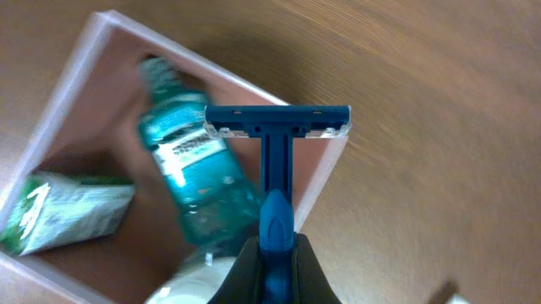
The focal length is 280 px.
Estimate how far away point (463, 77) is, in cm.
27.9
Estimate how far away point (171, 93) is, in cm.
25.0
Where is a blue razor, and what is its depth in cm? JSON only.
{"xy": [276, 123], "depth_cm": 9.0}
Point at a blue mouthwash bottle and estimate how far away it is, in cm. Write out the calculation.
Location: (215, 197)
Edges: (144, 60), (231, 236)
Apparent size = √((231 − 144)² + (236 − 60)²) = 196 px
Actual size ≈ 18.1 cm
Depth = focal length × actual size ÷ apparent size = 280 × 18.1 ÷ 196 = 25.9 cm
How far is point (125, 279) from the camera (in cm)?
23.7
